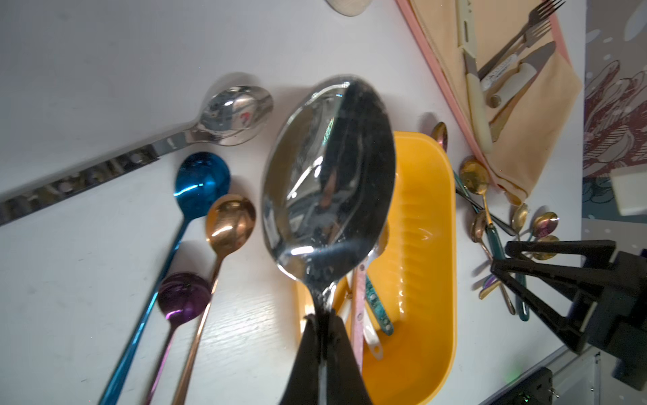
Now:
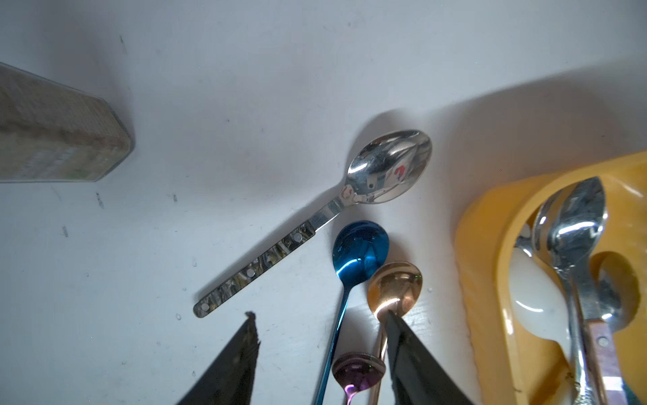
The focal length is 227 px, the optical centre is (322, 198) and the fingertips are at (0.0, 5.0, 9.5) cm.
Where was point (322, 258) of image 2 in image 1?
[164, 188]
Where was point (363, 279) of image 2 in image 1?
[203, 207]
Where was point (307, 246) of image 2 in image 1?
[147, 173]
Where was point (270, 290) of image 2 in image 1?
[92, 212]
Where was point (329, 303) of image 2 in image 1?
[165, 235]
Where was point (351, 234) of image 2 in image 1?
[192, 159]
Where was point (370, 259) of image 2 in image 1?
[210, 184]
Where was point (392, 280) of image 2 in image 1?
[228, 207]
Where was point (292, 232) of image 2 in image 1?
[130, 152]
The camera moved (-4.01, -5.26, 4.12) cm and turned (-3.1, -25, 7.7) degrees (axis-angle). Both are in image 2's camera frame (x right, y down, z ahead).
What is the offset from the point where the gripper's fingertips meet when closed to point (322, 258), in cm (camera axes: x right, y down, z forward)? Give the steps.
In image 1: (164, 188)
Lens distortion: small, but non-square pixels can throw off triangulation
Depth by eye ≈ 18.2 cm
Right of the camera ≈ 0.0 cm
Down from the camera ≈ 4.4 cm
Offset = (right, down, depth) - fingertips = (0.0, 4.4, 18.2) - (0.0, 5.0, 9.5) = (0.0, -0.6, 8.7) cm
Would closing now pinch that exact spot? no
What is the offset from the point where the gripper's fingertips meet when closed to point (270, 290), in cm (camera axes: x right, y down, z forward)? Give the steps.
In image 1: (92, 212)
Lens distortion: small, but non-square pixels can throw off triangulation
Depth by eye ≈ 18.5 cm
Right of the camera ≈ -4.2 cm
Down from the camera ≈ 7.0 cm
Offset = (right, down, depth) - fingertips = (-4.2, 7.0, 18.5) - (0.0, 5.0, 9.5) = (-4.2, 2.0, 9.0) cm
Would closing now pinch that exact spot? no
